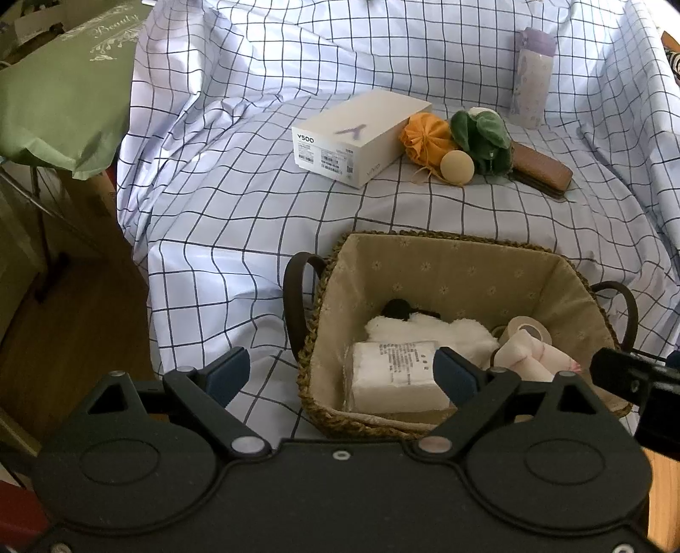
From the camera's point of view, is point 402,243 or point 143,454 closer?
point 143,454

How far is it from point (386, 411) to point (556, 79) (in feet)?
2.041

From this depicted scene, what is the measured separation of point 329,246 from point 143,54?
39.2cm

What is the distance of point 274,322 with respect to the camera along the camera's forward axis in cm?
28.9

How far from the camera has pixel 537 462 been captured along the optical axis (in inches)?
1.88

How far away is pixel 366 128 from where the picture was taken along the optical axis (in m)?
0.308

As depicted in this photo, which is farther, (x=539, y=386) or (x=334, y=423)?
(x=334, y=423)

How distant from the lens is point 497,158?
30.5cm

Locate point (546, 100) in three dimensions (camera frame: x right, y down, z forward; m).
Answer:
(0.354, -0.307, 0.404)

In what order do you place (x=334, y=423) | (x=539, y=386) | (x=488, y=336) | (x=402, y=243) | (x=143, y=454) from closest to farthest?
1. (x=143, y=454)
2. (x=539, y=386)
3. (x=334, y=423)
4. (x=488, y=336)
5. (x=402, y=243)

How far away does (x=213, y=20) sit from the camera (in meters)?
0.404

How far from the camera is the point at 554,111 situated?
17.38 inches

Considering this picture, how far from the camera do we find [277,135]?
16.18 inches

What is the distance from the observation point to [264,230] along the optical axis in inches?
11.61

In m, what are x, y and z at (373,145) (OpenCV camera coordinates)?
(0.031, -0.133, 0.301)

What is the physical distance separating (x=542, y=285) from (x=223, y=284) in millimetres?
321

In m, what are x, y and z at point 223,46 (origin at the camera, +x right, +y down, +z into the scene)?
(-0.221, -0.427, 0.441)

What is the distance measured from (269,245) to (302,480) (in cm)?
25.2

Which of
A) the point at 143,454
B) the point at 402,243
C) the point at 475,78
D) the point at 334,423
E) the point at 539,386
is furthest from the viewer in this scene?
the point at 475,78

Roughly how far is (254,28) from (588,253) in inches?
24.08

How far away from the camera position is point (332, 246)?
0.284 m

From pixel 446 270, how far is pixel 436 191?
3.25 inches

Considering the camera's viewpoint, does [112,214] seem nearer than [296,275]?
No
